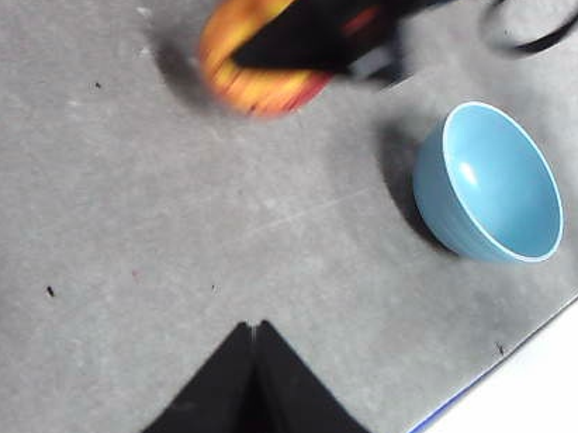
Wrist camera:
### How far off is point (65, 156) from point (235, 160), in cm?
~10.7 cm.

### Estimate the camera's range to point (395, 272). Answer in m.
~0.444 m.

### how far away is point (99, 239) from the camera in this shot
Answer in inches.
~12.7 in.

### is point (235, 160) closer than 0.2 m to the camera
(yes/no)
No.

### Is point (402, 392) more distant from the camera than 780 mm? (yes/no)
No.

